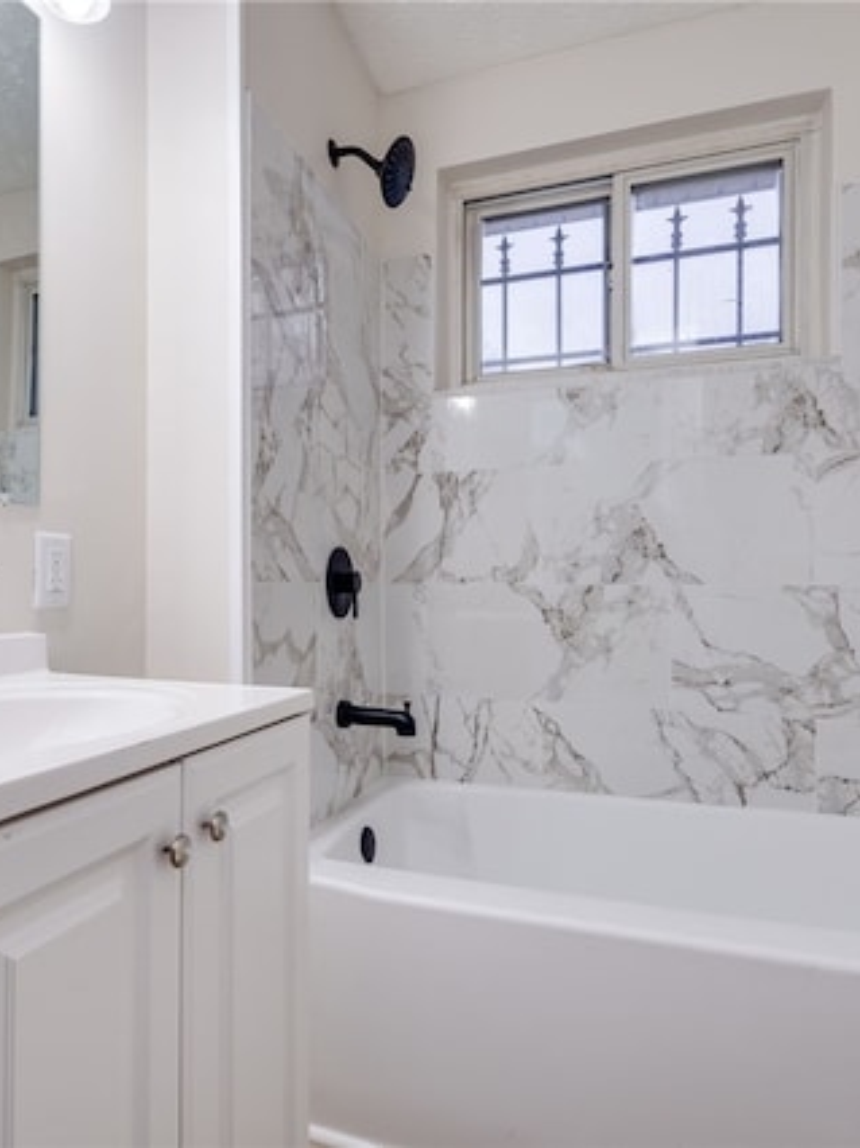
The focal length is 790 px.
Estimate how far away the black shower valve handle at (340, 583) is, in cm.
199.4
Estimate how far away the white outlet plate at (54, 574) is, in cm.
133.1
